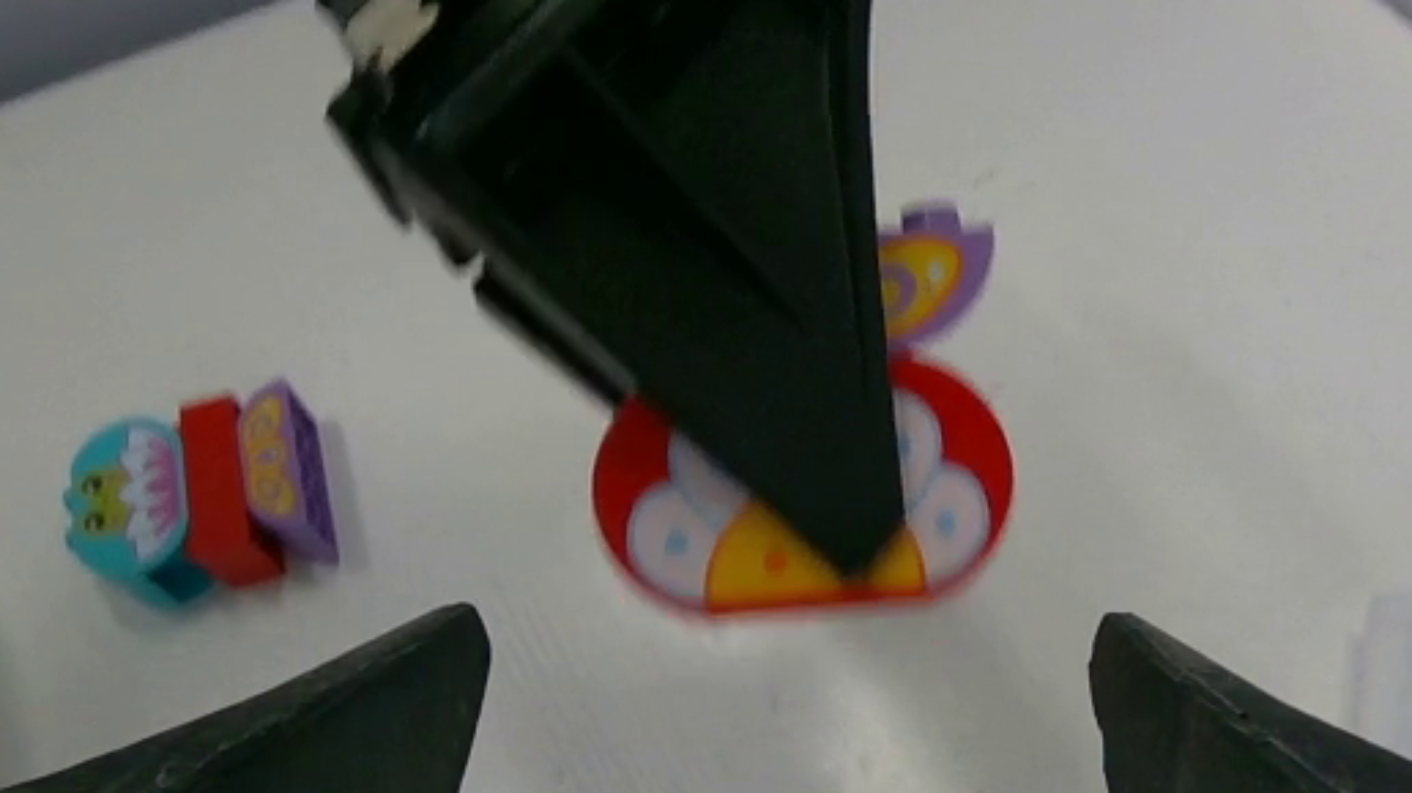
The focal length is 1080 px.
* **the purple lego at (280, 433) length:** 6.3 centimeters
